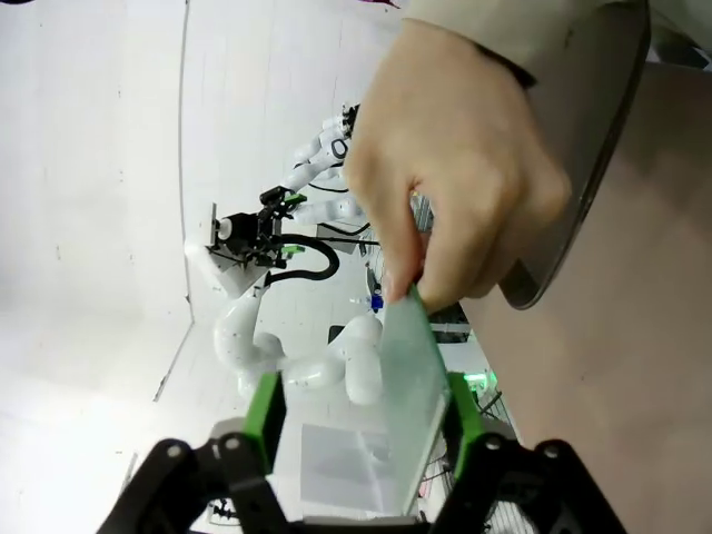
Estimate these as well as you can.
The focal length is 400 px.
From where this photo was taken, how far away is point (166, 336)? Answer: About 3.70 m.
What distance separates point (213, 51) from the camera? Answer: It's 2.53 m away.
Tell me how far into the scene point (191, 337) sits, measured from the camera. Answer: 3.75 m or so.
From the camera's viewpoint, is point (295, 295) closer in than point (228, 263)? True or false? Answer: False.
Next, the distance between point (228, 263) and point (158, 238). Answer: Roughly 3.04 m.
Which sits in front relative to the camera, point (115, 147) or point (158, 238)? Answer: Pretty sure it's point (115, 147).
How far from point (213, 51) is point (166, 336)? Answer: About 2.71 m apart.
